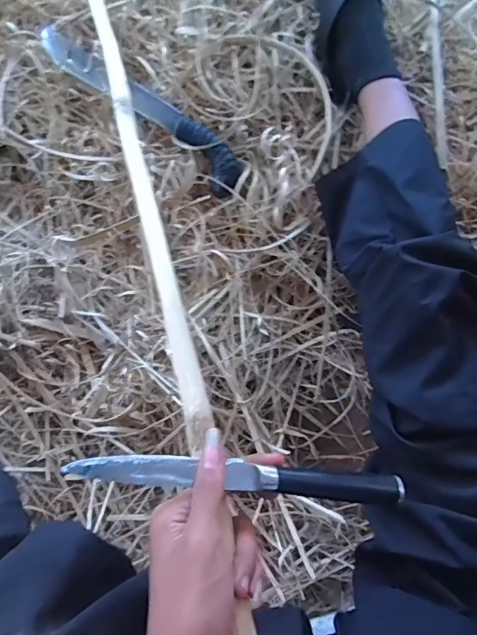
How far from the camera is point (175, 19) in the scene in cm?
71.1

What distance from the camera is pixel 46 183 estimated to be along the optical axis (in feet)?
2.349

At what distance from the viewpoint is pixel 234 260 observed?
0.679 meters

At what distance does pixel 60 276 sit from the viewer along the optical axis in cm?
67.8

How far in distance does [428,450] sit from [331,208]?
1.133 ft

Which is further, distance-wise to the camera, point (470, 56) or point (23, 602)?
point (470, 56)

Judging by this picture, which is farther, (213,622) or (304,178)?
(304,178)

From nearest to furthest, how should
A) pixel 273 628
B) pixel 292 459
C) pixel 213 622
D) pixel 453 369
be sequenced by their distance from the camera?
pixel 213 622, pixel 273 628, pixel 453 369, pixel 292 459

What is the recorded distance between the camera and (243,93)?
683 mm

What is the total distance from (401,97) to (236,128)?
23.3 centimetres

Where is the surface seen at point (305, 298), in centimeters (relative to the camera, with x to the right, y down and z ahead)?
(9.8, -2.8, 68.8)

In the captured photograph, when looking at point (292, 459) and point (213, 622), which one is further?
point (292, 459)

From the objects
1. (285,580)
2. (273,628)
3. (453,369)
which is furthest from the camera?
(285,580)

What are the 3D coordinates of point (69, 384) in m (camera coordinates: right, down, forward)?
(-0.237, 0.094, 0.658)

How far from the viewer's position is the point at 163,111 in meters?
0.681

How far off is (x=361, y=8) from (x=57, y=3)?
45.6 cm

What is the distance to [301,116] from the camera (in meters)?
0.710

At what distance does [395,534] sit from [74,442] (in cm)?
44.1

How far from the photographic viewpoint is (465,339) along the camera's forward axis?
0.451 meters

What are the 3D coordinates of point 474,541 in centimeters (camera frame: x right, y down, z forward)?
(20.0, 19.0, 39.7)

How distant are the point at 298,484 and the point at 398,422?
189 mm

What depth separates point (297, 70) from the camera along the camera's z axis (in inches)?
28.16

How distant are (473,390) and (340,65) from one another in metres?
0.517
